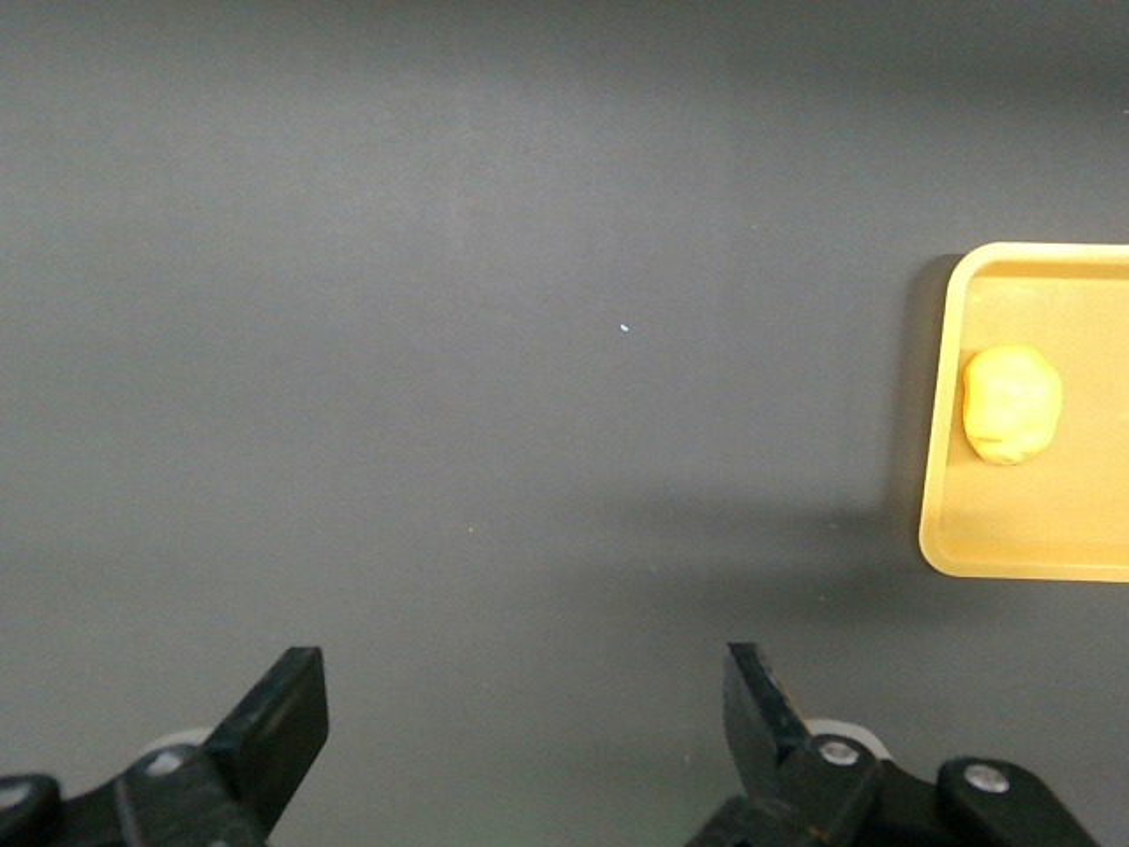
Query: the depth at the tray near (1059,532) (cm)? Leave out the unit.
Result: 55.5
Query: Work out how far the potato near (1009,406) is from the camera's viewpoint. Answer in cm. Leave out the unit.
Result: 50.1
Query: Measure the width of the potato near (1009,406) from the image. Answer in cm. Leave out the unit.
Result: 6.8
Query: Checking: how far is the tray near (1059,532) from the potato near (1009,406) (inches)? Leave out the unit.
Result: 5.4
